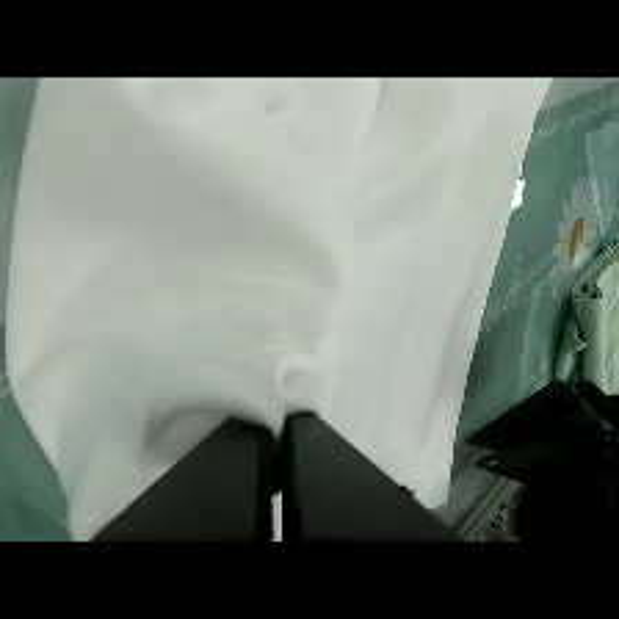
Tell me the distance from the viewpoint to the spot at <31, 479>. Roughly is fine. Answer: 9 in
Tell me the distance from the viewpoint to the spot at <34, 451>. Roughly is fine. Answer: 9 in
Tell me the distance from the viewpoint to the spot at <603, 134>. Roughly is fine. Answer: 23 in
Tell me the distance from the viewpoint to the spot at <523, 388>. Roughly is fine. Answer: 23 in
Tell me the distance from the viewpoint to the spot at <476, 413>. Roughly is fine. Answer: 20 in
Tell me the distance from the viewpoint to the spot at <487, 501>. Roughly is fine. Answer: 23 in
